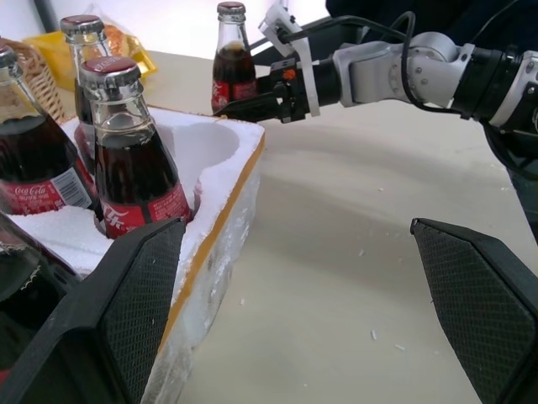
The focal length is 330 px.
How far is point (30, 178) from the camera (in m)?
0.204
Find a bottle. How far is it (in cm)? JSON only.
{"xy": [234, 71], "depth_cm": 35.4}
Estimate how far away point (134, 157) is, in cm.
18.3
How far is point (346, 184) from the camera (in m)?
0.393
